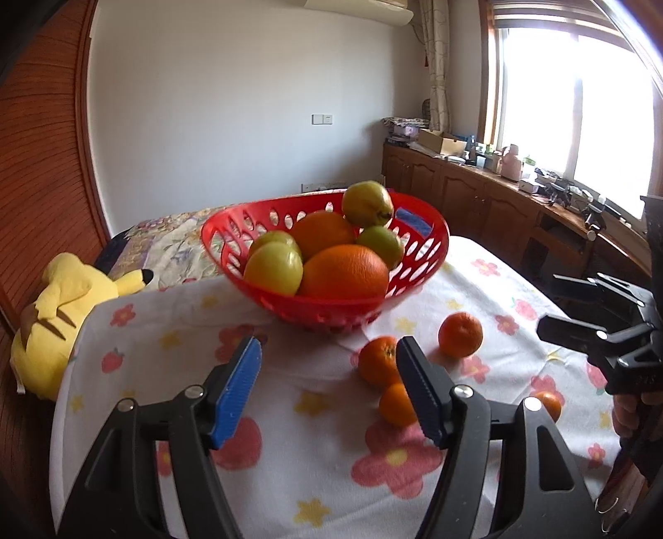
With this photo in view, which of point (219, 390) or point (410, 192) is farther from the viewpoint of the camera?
point (410, 192)

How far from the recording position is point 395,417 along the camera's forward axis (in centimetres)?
15.8

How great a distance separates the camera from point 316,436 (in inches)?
6.42

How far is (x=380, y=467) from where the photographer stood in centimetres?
14.1

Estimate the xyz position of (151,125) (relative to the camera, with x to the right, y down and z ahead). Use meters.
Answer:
(-1.312, -1.109, 1.292)

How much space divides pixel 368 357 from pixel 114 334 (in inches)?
11.50

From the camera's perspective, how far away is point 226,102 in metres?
1.44

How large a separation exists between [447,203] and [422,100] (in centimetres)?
120.5

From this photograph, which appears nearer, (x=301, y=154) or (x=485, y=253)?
(x=485, y=253)

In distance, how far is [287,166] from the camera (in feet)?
6.25

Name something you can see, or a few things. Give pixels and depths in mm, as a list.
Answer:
- table [315, 481]: 133 mm
- full red perforated plastic basket [332, 307]: 160 mm

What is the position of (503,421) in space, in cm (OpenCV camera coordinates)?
(5.6, 4.7, 5.8)

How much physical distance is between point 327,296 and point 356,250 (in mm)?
52

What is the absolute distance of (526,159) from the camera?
108.6cm

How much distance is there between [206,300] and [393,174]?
2089mm

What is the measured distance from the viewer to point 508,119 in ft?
4.17

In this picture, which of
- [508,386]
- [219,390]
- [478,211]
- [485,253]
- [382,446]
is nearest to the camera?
[219,390]

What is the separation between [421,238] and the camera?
0.27 metres
